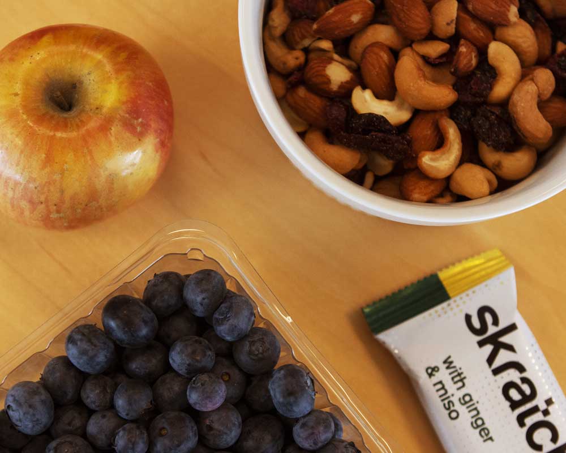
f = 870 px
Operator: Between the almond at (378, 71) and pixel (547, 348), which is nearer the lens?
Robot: the almond at (378, 71)
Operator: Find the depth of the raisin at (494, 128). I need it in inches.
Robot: 12.4 in
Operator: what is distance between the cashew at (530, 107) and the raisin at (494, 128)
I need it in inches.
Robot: 0.6 in
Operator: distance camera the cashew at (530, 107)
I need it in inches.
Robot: 12.2 in
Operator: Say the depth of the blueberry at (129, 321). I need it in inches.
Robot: 11.6 in
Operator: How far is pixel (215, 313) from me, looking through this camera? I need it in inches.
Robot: 11.9 in
